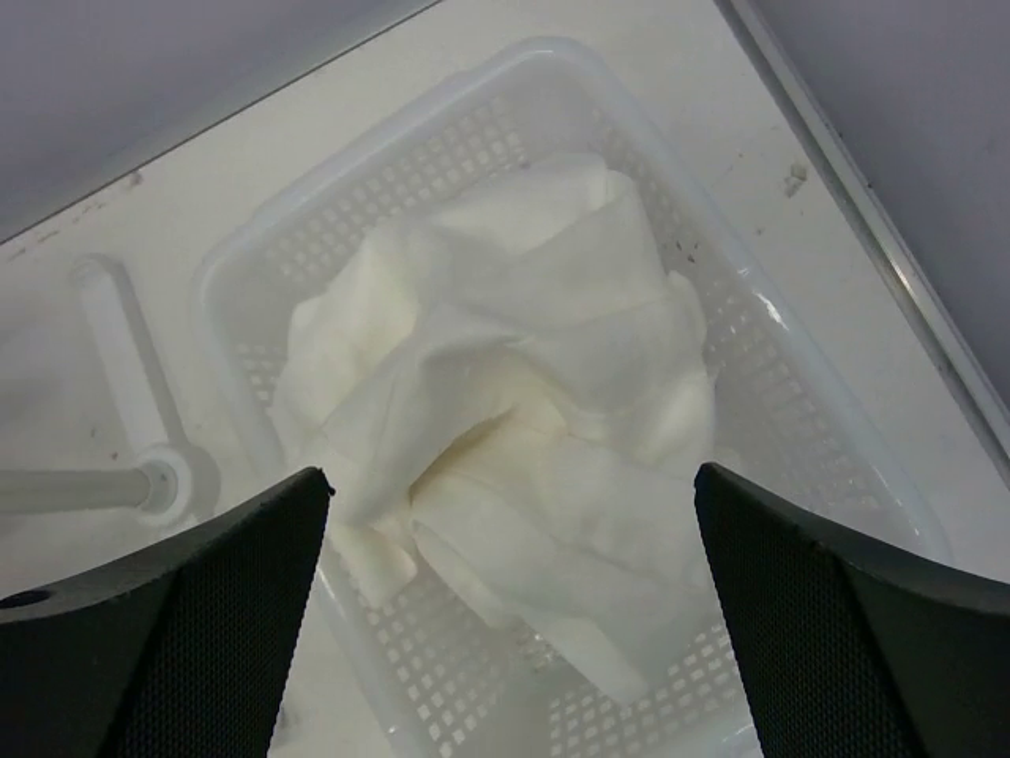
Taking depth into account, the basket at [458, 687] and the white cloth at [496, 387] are seventeen centimetres apart.
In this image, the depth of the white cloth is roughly thirty centimetres.
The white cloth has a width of twenty centimetres.
